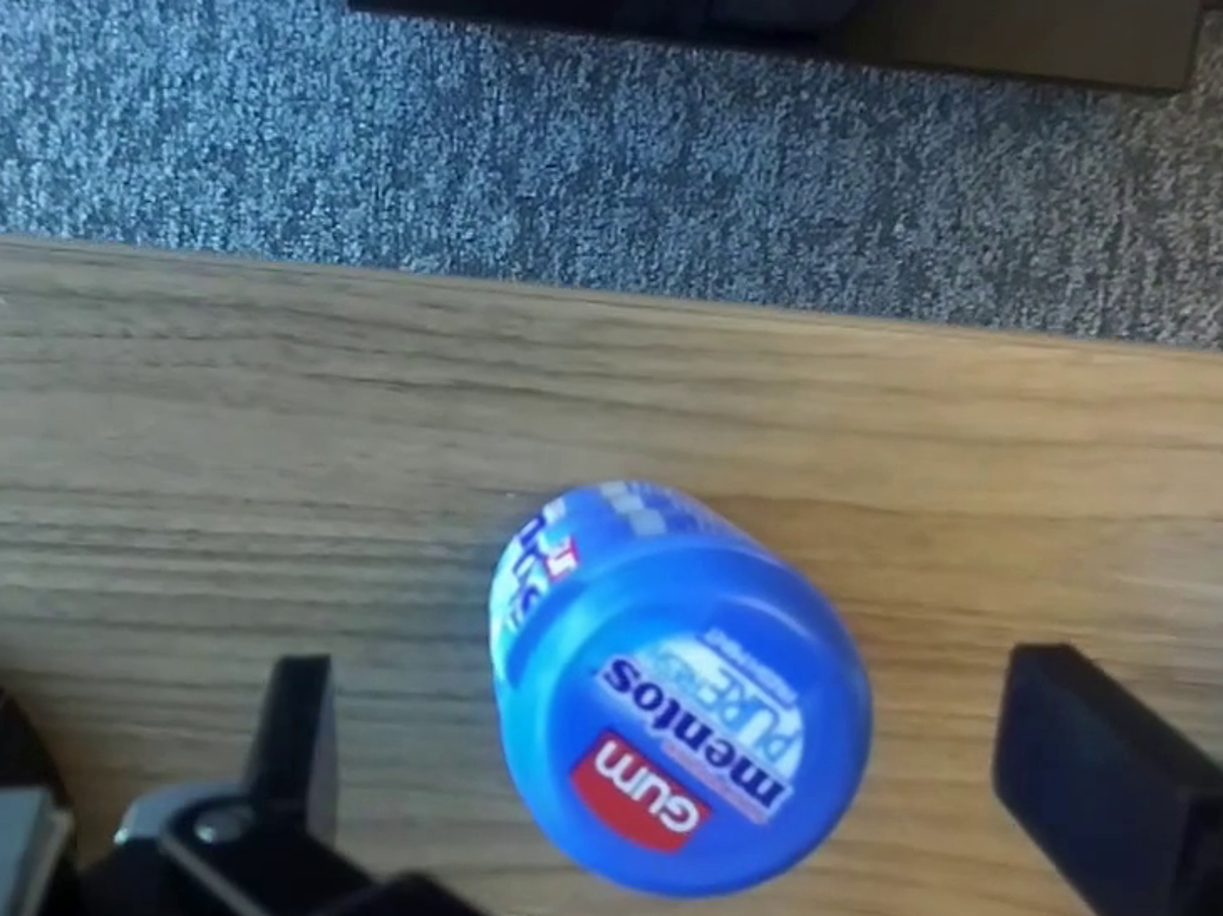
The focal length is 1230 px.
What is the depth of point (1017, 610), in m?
0.274
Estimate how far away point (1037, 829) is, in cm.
15.4
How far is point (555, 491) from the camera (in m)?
0.275
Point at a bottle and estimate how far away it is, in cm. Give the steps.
Pixel: (679, 675)
Opposite edges: (558, 845), (766, 550)
Span in the image = √((766 - 558)² + (845 - 550)²) = 361 px
Physical span ≈ 5.4 cm
Distance from the camera = focal length × physical span / span in the image = 1230 × 5.4 / 361 = 18.4 cm
